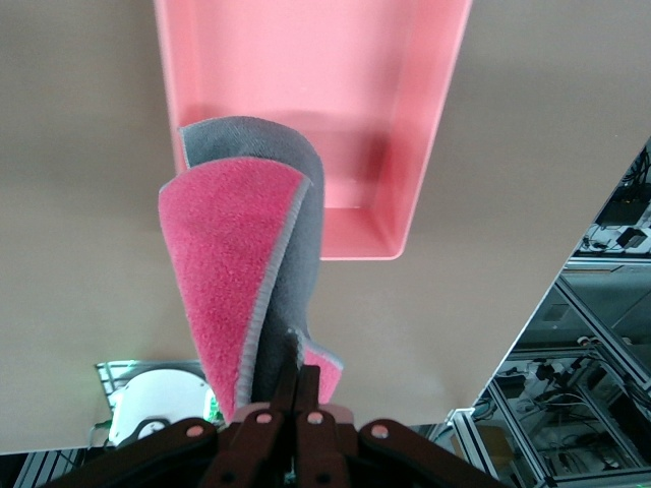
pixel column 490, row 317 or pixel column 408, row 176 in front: pixel column 408, row 176
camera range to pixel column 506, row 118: 19.4 inches
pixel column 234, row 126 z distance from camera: 9.5 inches
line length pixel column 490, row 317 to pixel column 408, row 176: 16.5 inches
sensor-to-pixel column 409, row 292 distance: 25.8 inches
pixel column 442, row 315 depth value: 27.8 inches
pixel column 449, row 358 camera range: 31.0 inches
